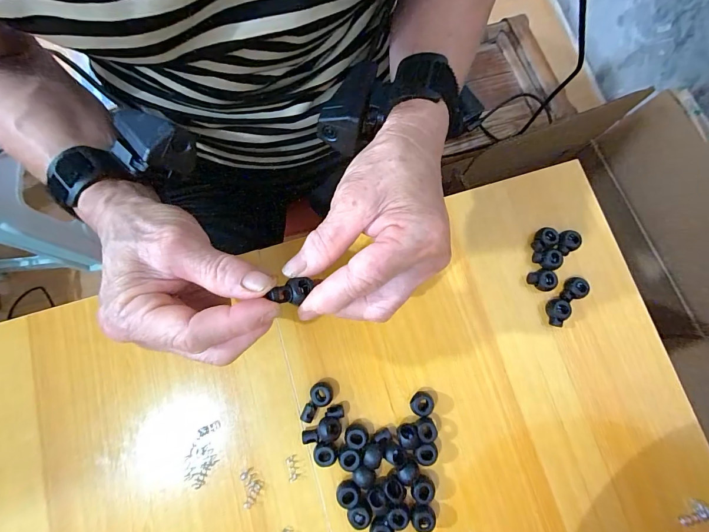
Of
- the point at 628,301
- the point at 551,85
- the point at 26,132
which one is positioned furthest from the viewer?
the point at 551,85

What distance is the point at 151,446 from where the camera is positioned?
254mm

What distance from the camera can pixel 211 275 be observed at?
0.176 metres

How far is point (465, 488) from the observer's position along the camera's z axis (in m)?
0.251

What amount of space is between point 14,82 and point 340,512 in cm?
38.2

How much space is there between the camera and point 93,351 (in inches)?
10.57

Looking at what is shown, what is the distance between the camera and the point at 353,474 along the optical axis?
0.799 ft

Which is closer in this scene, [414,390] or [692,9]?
[414,390]

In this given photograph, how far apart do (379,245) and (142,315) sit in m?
0.123

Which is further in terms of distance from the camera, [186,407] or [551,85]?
[551,85]

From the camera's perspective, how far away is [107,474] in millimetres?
252

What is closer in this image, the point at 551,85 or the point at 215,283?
the point at 215,283

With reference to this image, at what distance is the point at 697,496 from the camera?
0.808 feet

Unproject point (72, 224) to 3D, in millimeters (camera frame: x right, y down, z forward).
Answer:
(-577, -85, 680)

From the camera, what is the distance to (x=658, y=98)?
1.740 ft

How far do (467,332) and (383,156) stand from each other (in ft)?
0.542

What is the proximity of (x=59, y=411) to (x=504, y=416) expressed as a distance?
35.0 cm

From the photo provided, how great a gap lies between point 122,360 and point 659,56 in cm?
109.4

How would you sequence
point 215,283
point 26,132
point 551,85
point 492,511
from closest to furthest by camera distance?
point 215,283 → point 26,132 → point 492,511 → point 551,85

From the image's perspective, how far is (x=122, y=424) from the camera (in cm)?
25.9

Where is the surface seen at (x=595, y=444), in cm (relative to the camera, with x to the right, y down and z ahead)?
(18.8, 13.9, 25.8)

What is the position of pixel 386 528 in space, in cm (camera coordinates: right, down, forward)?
(2.3, 18.7, 23.7)

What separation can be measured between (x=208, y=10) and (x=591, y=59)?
1.047m
